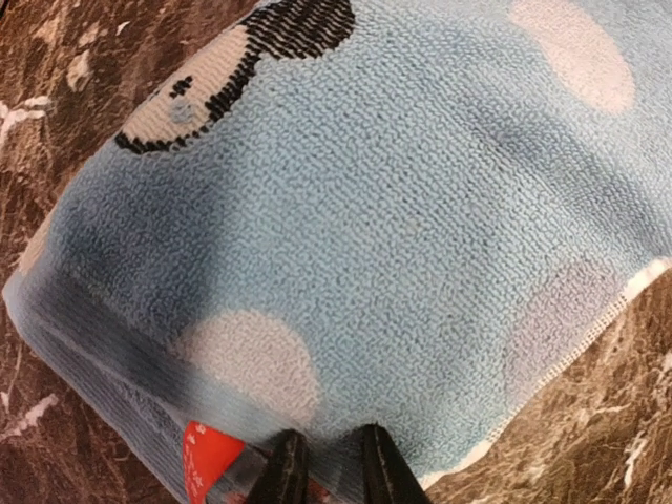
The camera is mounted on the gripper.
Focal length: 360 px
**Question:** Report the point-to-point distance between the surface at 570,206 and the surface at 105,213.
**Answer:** approx 11.8 cm

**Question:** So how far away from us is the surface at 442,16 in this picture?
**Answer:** 7.3 cm.

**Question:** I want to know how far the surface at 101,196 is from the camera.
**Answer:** About 7.8 cm from the camera.

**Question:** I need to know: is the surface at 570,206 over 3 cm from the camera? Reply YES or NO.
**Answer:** YES

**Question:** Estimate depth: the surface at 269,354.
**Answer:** Around 8.5 cm.

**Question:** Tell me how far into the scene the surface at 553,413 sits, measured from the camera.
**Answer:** 9.6 cm from the camera.

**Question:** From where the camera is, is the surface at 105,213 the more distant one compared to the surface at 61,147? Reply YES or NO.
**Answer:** NO

